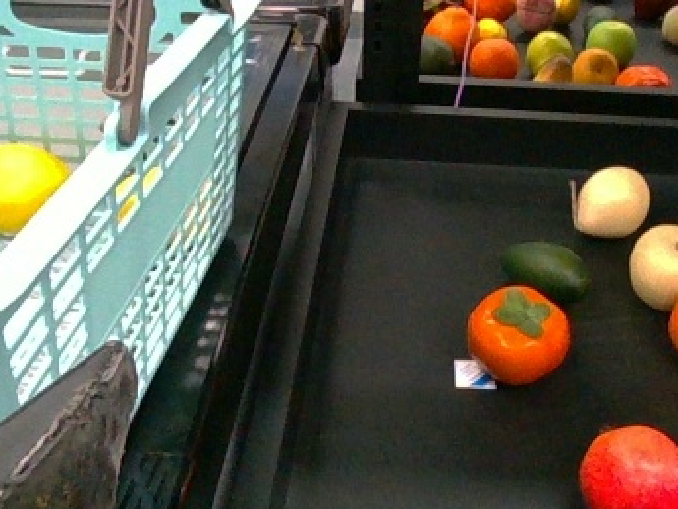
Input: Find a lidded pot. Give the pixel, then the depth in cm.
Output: I can't spot any lidded pot.
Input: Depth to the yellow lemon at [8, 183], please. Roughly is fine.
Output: The depth is 54 cm.
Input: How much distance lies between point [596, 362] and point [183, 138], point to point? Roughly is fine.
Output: Around 46 cm, point to point.
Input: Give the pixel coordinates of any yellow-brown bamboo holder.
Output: I can't see the yellow-brown bamboo holder here.
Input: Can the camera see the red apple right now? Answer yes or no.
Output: Yes.
